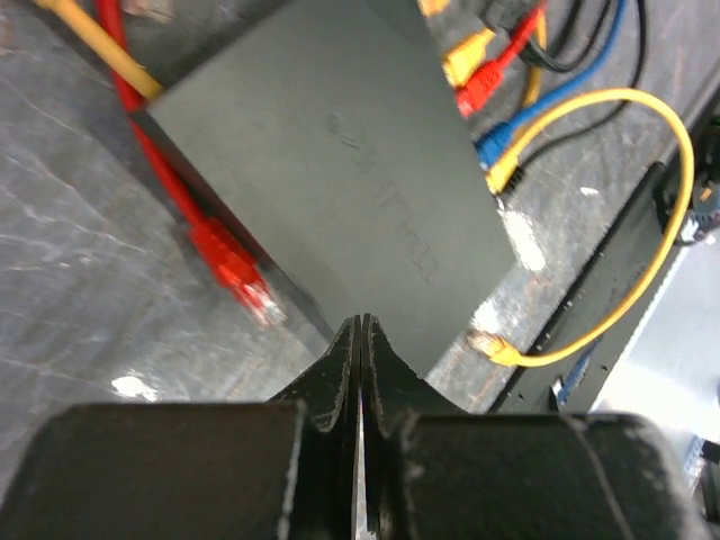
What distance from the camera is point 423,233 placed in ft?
0.604

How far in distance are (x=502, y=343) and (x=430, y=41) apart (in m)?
0.179

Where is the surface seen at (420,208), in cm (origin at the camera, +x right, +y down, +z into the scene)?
(2.2, -2.6, 17.9)

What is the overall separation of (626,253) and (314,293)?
32.5cm

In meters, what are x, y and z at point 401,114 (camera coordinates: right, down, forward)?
(0.013, -0.058, 0.161)

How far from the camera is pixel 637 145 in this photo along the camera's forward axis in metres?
0.353

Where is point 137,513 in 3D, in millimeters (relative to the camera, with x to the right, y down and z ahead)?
(-15, 16, 29)

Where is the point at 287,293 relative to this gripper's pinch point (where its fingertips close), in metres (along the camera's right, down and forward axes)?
(-0.028, -0.010, 0.019)

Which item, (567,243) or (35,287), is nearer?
(35,287)

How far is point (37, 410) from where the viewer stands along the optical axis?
0.453 ft

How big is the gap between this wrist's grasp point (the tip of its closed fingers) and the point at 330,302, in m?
0.018

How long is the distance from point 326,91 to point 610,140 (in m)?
0.270

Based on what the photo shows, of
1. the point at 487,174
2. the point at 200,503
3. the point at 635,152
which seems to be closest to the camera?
the point at 200,503

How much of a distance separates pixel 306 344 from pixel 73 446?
0.541ft

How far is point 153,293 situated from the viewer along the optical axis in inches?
6.01

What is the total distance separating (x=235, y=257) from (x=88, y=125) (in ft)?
0.193

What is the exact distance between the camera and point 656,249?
16.07 inches

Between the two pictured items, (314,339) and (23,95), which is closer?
(23,95)

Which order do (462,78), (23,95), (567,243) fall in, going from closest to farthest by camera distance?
(23,95) → (462,78) → (567,243)

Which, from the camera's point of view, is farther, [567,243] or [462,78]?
[567,243]

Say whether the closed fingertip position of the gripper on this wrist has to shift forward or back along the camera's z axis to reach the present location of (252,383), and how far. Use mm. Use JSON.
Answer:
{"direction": "forward", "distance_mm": 33}

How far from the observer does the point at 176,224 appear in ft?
0.501

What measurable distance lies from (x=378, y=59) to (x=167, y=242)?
0.096 metres

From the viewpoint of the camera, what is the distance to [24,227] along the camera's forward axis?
0.419 feet

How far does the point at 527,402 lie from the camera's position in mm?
318

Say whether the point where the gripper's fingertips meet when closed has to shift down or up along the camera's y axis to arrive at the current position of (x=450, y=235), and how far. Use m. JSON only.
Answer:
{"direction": "up", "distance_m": 0.034}

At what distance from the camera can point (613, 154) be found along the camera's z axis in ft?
1.086
